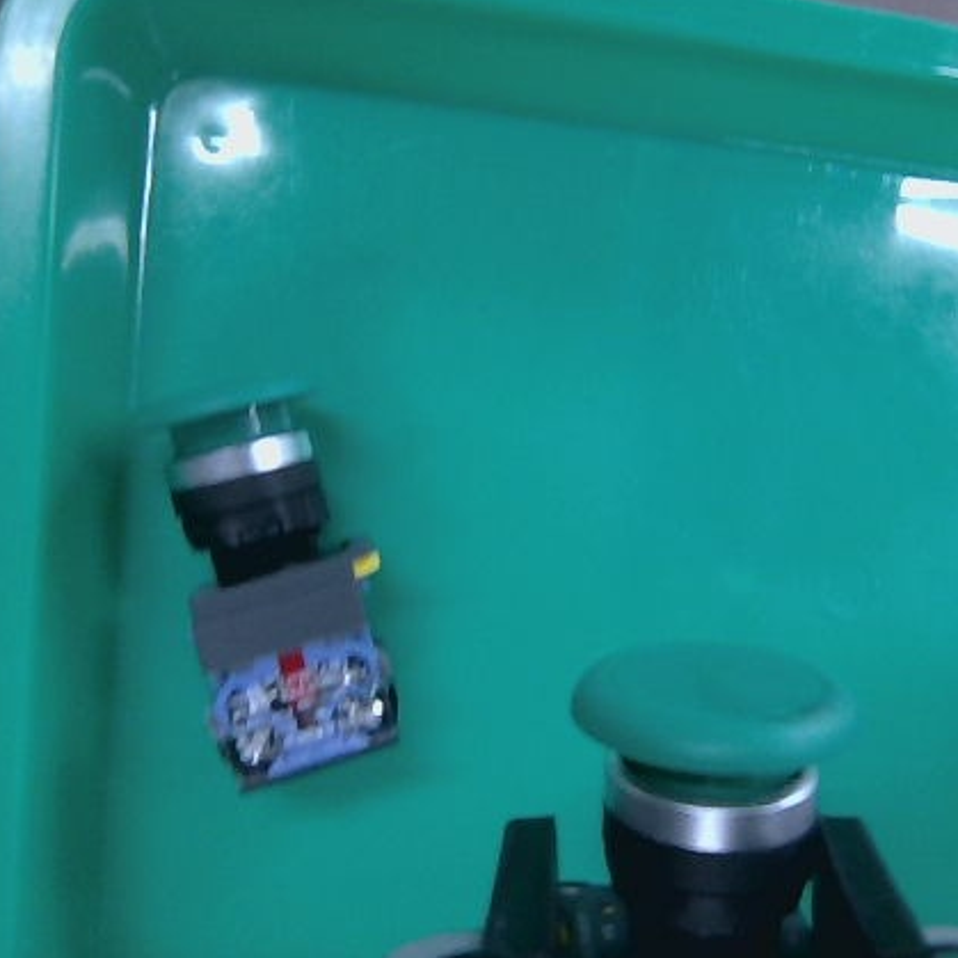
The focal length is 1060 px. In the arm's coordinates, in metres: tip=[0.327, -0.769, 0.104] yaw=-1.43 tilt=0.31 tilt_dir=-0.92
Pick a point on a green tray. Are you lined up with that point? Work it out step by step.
Green tray: pixel (879, 346)
Where the gripper would land: (686, 890)
Gap right in the picture ≈ 0.088 m
Gap up in the picture ≈ 0.105 m
Picture right, in the arm's axes = (cos(yaw), sin(yaw)) = (cos(-1.43), sin(-1.43)) = (0.140, -0.990)
Picture up, in the arm's axes = (-sin(yaw), cos(yaw)) = (0.990, 0.140)
Move = gap right × picture right + gap up × picture up = 0.088 × (0.140, -0.990) + 0.105 × (0.990, 0.140) = (0.116, -0.072) m
New position = tip + move = (0.327, -0.769) + (0.116, -0.072) = (0.443, -0.841) m
Distance to move = √(0.116² + (-0.072)²) = 0.137 m
Lined up (within 0.02 m)? 0.137 ≥ 0.02, so no
